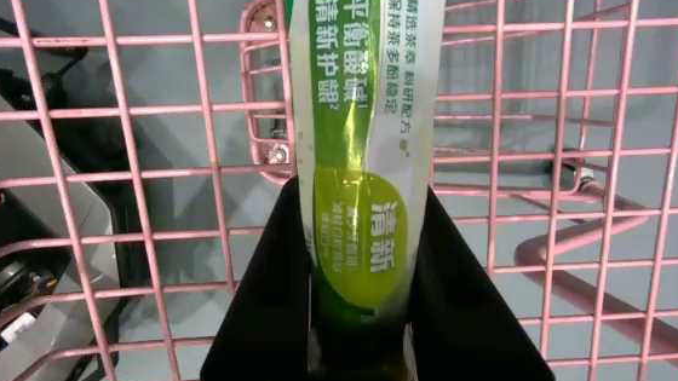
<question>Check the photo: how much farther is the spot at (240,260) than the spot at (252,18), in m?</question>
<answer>0.141</answer>
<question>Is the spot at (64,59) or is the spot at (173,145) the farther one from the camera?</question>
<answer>spot at (173,145)</answer>
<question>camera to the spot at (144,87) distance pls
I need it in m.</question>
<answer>0.715</answer>
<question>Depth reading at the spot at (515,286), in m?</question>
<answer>0.804</answer>
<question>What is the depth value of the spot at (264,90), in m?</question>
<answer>0.637</answer>
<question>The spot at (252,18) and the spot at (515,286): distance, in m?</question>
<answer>0.692</answer>
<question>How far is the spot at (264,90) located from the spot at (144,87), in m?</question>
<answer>0.251</answer>
